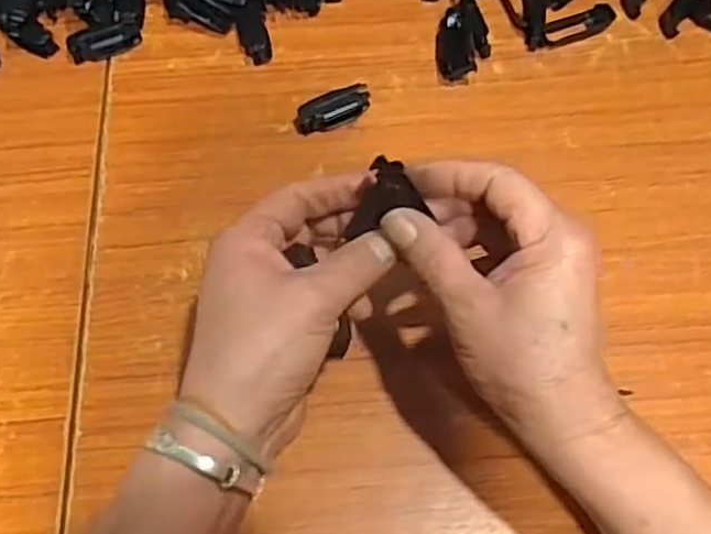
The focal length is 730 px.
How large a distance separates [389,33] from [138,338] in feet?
0.896

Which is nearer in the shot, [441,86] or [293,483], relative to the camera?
[293,483]

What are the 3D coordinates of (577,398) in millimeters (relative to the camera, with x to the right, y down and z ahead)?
(88, 52, 296)

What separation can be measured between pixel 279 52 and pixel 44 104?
6.41 inches

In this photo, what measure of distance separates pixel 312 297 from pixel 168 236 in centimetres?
16.6

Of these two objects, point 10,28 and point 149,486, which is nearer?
point 149,486

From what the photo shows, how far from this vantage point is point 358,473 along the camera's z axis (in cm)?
39.0

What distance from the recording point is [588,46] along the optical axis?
50.8cm

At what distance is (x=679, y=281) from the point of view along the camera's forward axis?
435 mm

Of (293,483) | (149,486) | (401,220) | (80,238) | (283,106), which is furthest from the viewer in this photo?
(283,106)

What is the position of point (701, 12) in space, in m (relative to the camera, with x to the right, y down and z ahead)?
(0.243, -0.179, 0.515)

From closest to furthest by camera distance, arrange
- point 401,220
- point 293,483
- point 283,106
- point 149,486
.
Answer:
point 149,486 < point 401,220 < point 293,483 < point 283,106

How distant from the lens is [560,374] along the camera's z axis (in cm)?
29.5

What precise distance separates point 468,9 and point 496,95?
6.5cm

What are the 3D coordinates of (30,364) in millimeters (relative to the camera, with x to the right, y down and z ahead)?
(-183, 55, 410)

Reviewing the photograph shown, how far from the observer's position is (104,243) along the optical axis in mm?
436

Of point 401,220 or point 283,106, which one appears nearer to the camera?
point 401,220

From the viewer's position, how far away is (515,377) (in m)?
0.297

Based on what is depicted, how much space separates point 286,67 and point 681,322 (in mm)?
297

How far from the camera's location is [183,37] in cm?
50.5

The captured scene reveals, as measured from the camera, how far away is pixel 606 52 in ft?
1.660

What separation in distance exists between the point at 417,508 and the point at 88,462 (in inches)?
6.82

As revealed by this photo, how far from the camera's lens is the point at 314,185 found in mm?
356
